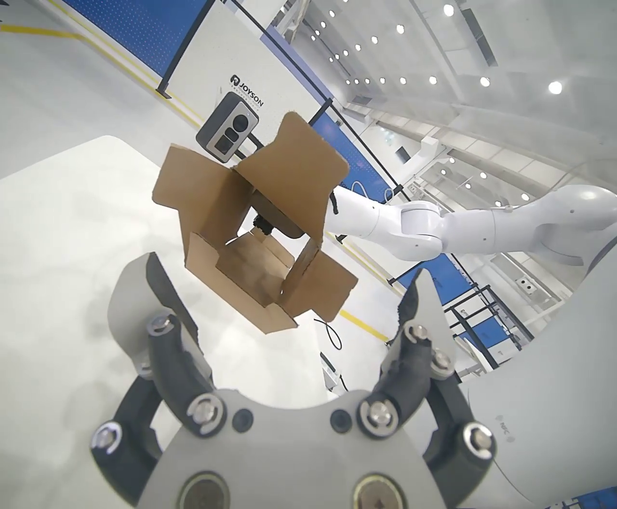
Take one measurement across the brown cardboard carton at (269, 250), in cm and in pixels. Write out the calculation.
True size ≈ 11.7 cm
Opposite edges: (244, 159), (290, 327)
Size in pixels = √((290 - 244)² + (327 - 159)²) = 174 px
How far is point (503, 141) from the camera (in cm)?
414.7
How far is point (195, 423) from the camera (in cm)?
5.3
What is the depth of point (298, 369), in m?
0.448
